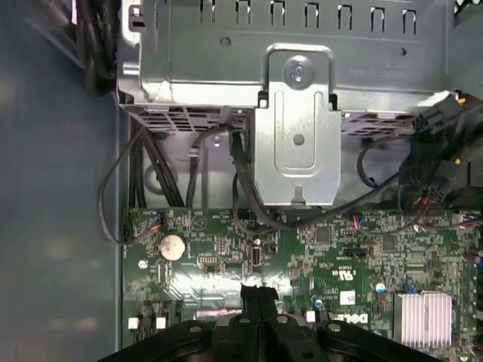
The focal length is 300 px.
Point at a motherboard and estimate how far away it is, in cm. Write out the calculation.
Location: (404, 286)
Edges: (122, 272), (475, 288)
Span in the image = √((475 − 122)² + (288 − 272)²) = 353 px
Physical span ≈ 30.5 cm
Distance from the camera = focal length × physical span / span in the image = 300 × 30.5 / 353 = 25.9 cm
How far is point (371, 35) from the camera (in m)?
0.168
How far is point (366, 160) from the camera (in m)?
0.269
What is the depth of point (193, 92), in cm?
16.3
